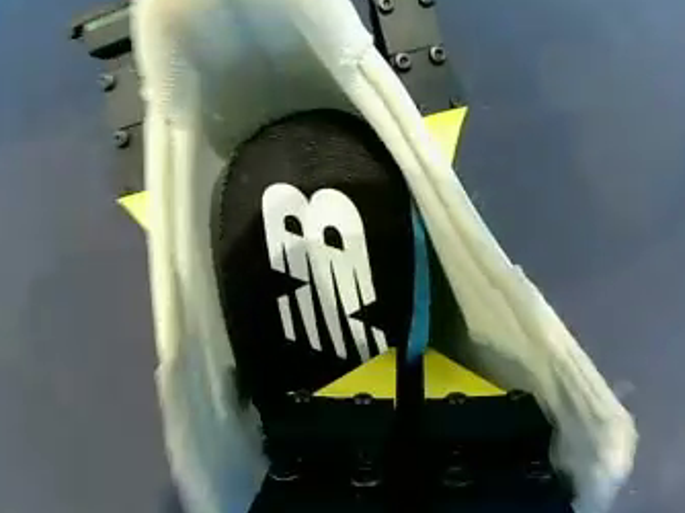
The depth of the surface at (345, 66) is 8.7 cm.
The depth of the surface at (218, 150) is 11.9 cm.
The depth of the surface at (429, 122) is 12.7 cm.
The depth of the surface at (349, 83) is 8.9 cm.
